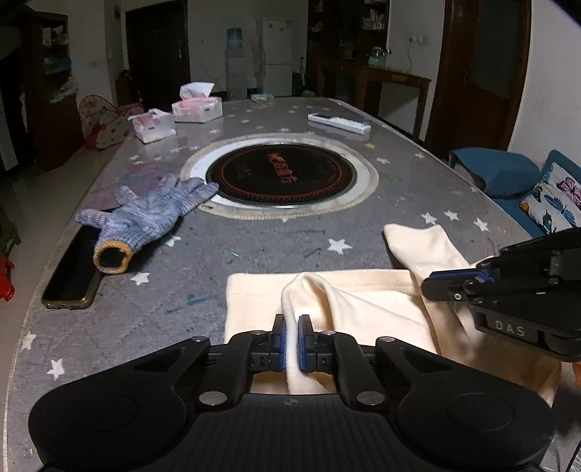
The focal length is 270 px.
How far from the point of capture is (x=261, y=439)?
0.05m

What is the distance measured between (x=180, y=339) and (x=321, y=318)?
4.29 inches

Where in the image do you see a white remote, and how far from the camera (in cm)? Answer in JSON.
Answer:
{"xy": [339, 122], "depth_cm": 56.7}

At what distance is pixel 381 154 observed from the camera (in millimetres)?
471

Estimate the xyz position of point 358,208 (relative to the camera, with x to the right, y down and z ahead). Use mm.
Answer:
(83, -58, 326)

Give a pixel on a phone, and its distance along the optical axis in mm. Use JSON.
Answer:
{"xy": [70, 275], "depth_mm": 217}

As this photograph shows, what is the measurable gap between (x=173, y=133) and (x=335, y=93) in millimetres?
3700

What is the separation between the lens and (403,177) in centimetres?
40.2

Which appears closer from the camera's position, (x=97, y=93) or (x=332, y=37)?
(x=97, y=93)

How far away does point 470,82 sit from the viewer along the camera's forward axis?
1.57 meters

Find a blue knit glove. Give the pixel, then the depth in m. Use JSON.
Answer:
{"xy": [145, 218], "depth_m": 0.276}

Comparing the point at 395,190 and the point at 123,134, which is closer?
the point at 395,190

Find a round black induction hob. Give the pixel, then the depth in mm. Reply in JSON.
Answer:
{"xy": [279, 174], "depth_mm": 395}

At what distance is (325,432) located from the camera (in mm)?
49

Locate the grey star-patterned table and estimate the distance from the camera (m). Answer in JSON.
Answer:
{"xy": [254, 247], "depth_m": 0.267}

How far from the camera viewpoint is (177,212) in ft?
0.91

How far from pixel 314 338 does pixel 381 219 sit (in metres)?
0.23

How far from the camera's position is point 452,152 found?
40.83 inches

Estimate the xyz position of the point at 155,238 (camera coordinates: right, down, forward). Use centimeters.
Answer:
(-14.0, -1.7, 25.2)

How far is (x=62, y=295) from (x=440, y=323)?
346 millimetres

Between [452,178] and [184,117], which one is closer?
[452,178]

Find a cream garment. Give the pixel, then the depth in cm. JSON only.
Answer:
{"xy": [362, 309], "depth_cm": 17.9}

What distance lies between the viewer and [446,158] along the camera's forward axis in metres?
2.14
